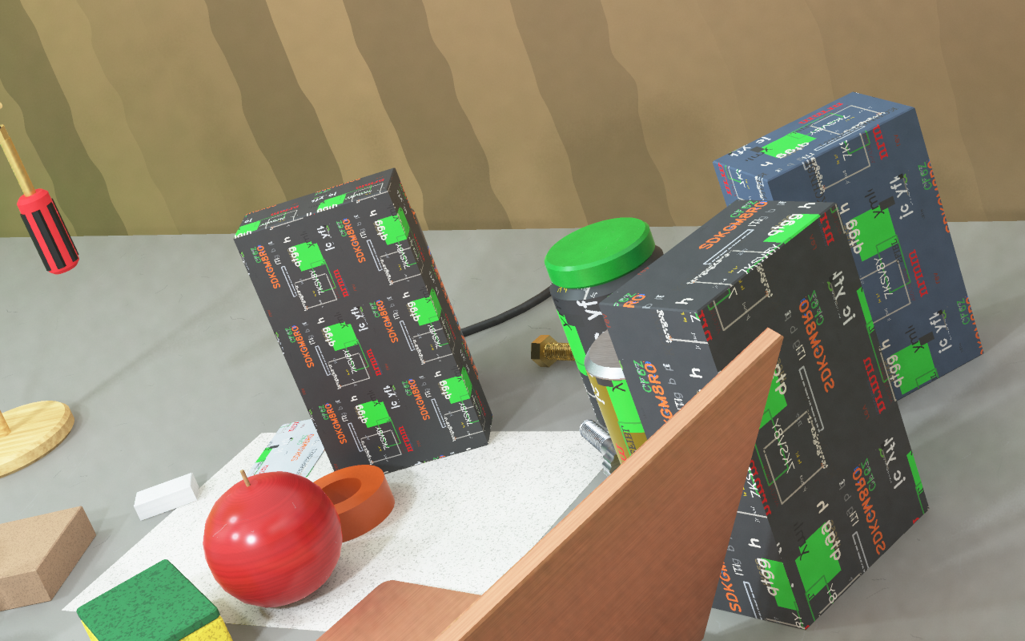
Give the depth of the box at (x=817, y=410) relative to the camera. Roughly is fine. Write numbers in words.

ninety-four centimetres

What's nearer the camera in this picture, point (x=816, y=536) or the screwdriver at (x=41, y=216)?

point (x=816, y=536)

How far is the card at (x=291, y=450) from me, looking through this camera? Roughly is fine. Write numbers in words.

one hundred thirty-five centimetres

